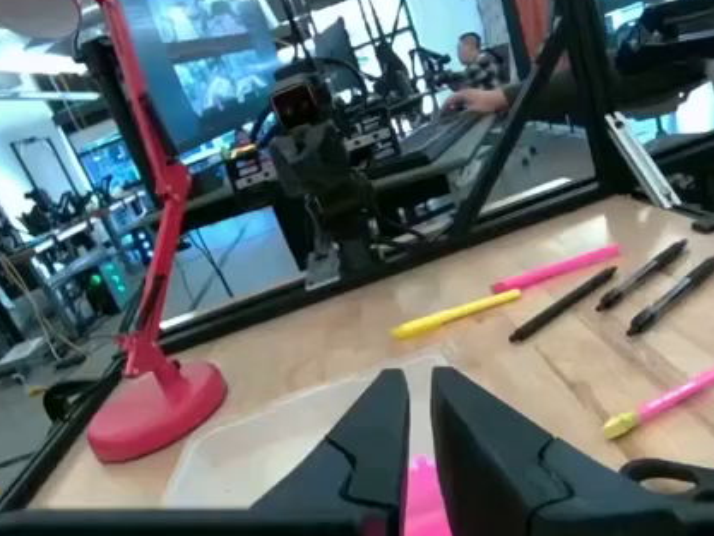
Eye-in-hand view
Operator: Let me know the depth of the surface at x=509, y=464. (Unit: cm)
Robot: The surface at x=509, y=464 appears at a camera distance of 6.6 centimetres.
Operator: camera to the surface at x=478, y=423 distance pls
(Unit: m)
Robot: The surface at x=478, y=423 appears at a camera distance of 0.079 metres.
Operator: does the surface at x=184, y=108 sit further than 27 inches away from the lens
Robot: yes
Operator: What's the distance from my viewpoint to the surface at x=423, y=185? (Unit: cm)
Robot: Relative to the camera, the surface at x=423, y=185 sits at a depth of 108.6 centimetres.
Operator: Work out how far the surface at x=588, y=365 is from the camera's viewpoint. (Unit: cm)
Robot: The z-distance from the camera to the surface at x=588, y=365 is 42.1 centimetres.
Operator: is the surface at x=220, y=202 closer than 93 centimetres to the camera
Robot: no
